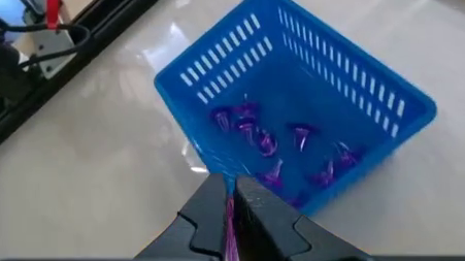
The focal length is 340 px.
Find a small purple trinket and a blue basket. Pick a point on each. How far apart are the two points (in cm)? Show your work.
Small purple trinket: at (221, 113), depth ≈ 28.3 cm
Blue basket: at (271, 58), depth ≈ 28.4 cm
Offset in the image plane ≈ 6.4 cm
Depth offset = 28.4 − 28.3 = 0.1 cm
Total distance = √(offset in the image plane² + depth offset²) = √(6.4² + 0.1²) = 6.4 cm
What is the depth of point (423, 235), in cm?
19.0
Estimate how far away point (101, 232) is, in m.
0.295
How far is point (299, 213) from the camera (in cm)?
7.7
